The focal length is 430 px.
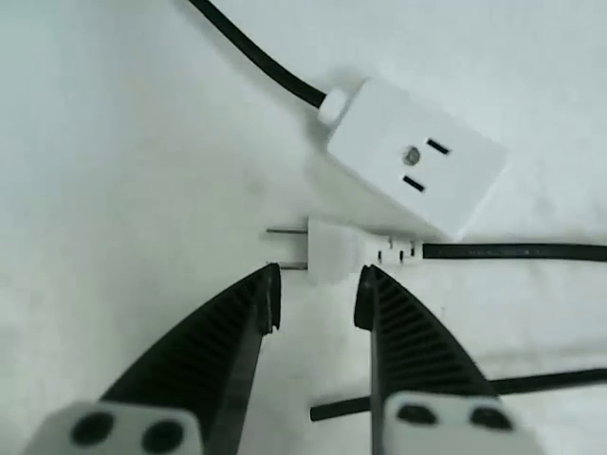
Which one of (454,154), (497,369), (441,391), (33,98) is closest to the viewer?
(441,391)

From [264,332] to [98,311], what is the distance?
0.094 metres

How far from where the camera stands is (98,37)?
16.2 cm

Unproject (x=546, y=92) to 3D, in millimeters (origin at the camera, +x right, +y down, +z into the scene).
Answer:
(72, -42, 132)

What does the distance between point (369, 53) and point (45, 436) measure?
0.433 feet

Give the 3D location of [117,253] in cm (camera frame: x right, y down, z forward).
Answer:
(-7.8, 1.0, 17.3)

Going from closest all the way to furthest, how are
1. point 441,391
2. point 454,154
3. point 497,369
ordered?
point 441,391, point 454,154, point 497,369

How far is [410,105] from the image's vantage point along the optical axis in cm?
12.7

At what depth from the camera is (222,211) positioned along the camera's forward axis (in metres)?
0.160

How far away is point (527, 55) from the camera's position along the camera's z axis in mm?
132

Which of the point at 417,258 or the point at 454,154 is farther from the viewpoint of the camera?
the point at 417,258

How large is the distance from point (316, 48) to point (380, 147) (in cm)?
4.5

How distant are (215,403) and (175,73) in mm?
122

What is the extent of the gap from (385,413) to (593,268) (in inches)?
3.89

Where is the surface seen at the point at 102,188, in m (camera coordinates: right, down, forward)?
(-0.083, -0.016, 0.170)

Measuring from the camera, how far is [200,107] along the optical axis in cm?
15.7

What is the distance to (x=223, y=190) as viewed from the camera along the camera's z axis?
0.159 m

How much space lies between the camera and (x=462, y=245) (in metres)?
0.141

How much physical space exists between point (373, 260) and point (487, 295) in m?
0.040

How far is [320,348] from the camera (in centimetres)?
15.9

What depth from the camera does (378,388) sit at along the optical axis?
86 millimetres

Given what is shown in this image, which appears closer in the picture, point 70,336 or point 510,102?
point 510,102
